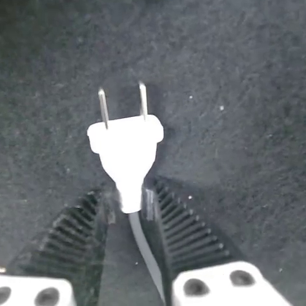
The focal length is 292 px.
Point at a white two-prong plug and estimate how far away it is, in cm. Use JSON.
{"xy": [126, 148], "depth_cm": 10.5}
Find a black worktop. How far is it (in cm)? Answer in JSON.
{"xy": [268, 93], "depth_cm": 10.4}
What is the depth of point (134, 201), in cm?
11.8
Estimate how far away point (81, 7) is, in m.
0.092
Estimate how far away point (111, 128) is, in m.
0.105
